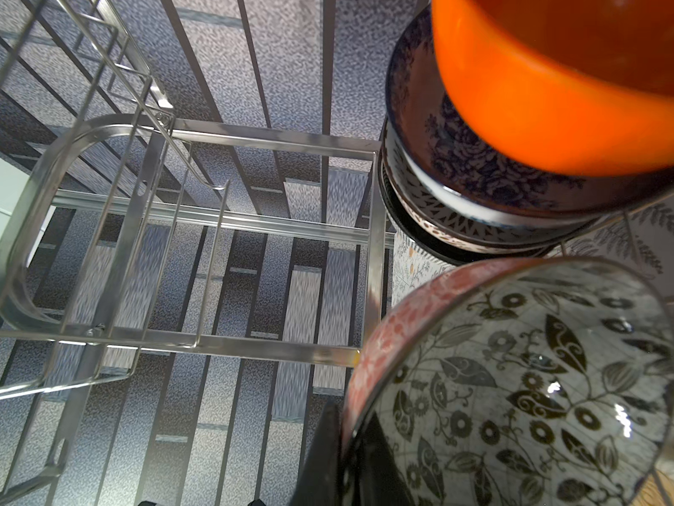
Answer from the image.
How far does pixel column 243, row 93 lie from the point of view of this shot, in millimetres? Approximately 416 mm.
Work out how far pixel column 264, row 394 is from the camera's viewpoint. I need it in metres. The depth is 0.693 m.
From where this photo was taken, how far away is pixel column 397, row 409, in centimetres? About 12.4 cm.
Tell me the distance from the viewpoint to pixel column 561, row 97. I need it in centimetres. It's 6.9 cm away.
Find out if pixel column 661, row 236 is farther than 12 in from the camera No.
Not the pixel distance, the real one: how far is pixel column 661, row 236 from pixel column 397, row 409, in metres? The distance is about 0.158 m.
